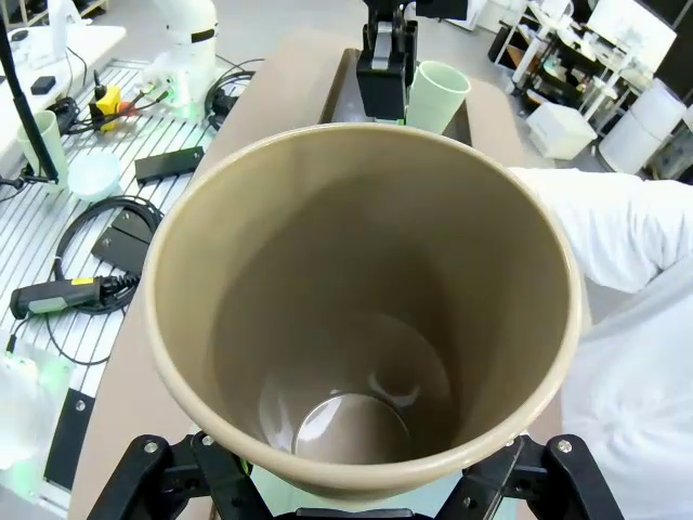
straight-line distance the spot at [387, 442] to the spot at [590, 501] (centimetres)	10.8
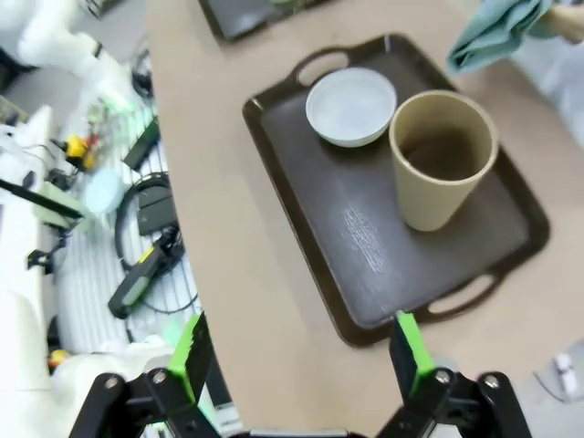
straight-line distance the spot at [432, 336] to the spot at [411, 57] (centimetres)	39.4
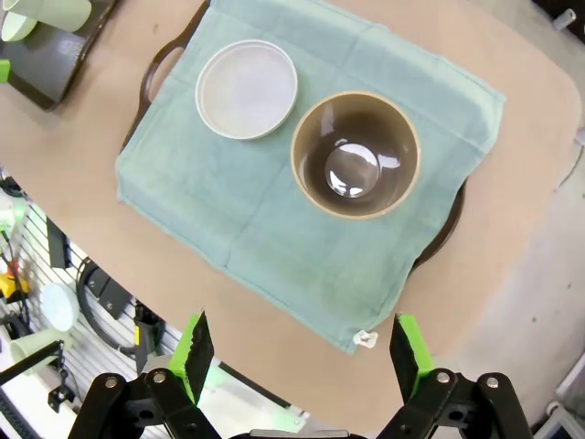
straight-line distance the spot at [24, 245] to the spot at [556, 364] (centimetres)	213.9
